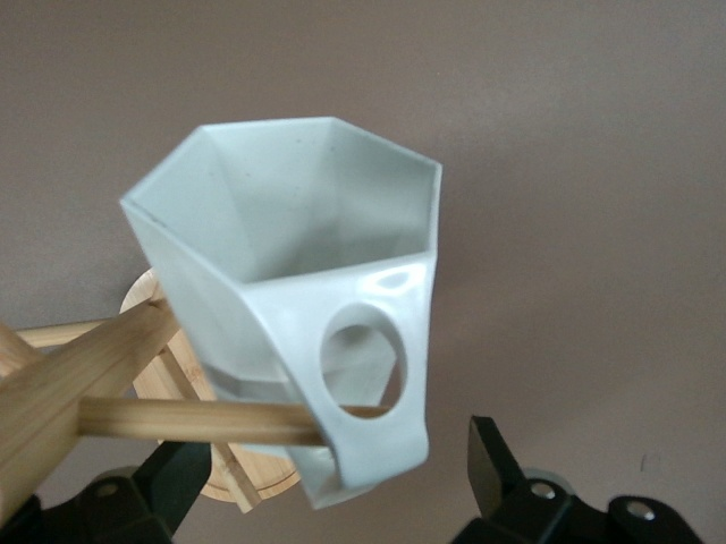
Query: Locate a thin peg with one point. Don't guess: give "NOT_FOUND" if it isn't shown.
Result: 194,416
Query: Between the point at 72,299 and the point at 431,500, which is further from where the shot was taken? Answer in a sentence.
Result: Of the point at 431,500 and the point at 72,299, the camera is farther from the point at 431,500.
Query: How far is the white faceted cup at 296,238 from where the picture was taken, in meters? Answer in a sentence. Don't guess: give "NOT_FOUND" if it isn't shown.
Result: The range from the camera to the white faceted cup at 296,238 is 0.195 m.
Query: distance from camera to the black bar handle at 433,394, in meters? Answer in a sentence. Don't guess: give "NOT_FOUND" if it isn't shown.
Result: NOT_FOUND
